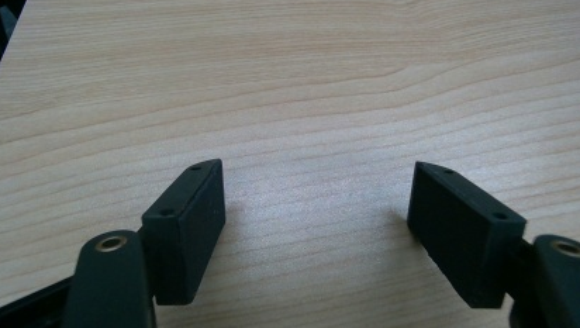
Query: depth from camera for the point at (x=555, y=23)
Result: 0.167m
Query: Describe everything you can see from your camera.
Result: I see a pale surface with a wavy wood-grain pattern filling most of the view. My two dark gripper fingers reach in from the lower left and lower right, and there is nothing on the surface between them. A small dark area shows past the surface's edge in the top left corner.
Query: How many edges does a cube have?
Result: Twelve edges
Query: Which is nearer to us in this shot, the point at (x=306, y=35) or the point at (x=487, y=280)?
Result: the point at (x=487, y=280)
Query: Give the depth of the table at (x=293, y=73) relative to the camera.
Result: 0.149m
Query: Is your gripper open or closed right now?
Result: It is open.
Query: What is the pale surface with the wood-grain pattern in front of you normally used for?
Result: A surface like this is normally used for setting things down or working on.
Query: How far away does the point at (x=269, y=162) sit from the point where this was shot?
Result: 0.126m
